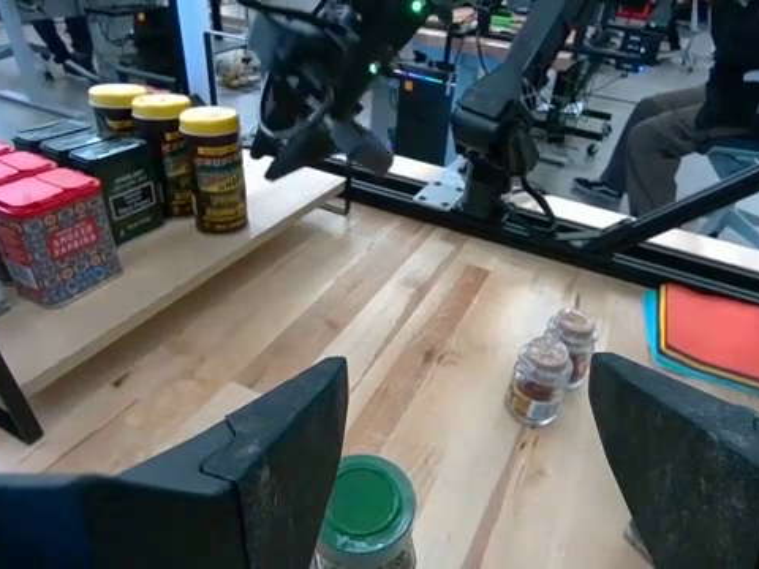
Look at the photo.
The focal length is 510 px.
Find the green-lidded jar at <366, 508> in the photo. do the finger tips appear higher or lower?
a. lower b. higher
b
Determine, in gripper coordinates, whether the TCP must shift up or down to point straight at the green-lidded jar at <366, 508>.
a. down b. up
a
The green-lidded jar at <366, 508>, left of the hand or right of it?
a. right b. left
b
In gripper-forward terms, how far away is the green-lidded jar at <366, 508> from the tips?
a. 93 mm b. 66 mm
b
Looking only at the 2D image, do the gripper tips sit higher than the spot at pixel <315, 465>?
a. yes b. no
a
